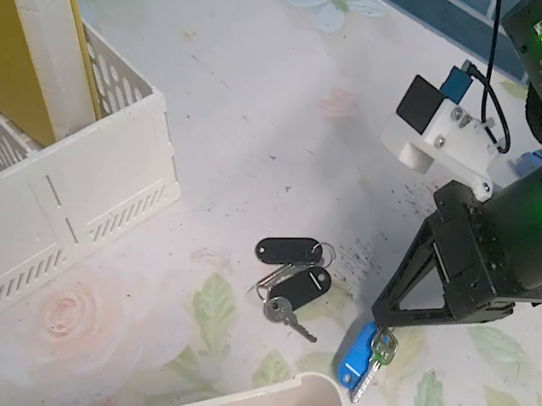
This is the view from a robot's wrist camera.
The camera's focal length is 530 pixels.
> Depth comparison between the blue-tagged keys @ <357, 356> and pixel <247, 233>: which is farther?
pixel <247, 233>
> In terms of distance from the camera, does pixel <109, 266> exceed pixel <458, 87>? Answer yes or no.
yes
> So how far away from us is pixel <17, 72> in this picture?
approx. 40.3 centimeters
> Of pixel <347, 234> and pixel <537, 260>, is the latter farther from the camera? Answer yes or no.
no
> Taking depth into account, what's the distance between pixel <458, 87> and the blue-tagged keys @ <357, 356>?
approx. 17.5 centimeters
